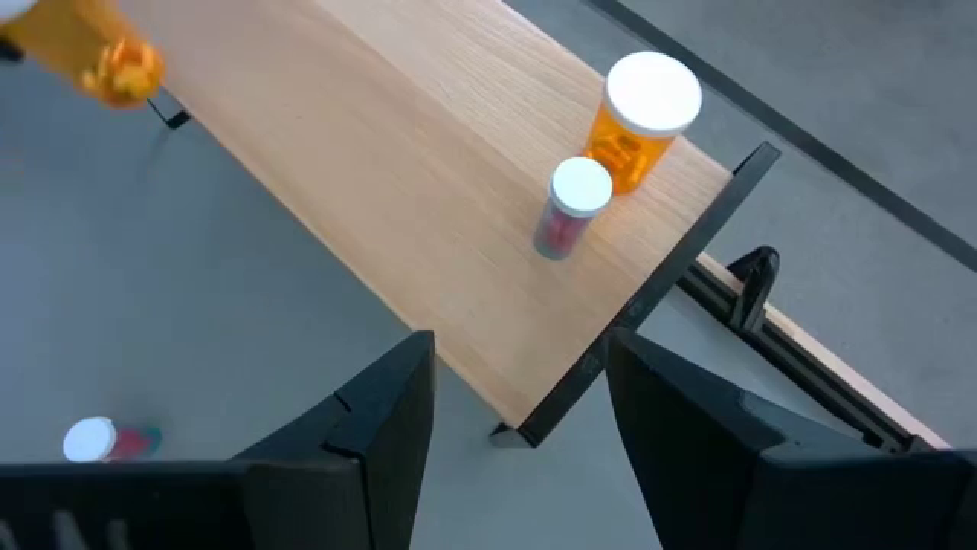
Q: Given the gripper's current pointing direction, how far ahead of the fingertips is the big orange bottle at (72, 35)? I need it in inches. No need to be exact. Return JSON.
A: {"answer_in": 5}
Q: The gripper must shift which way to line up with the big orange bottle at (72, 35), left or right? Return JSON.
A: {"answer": "left"}
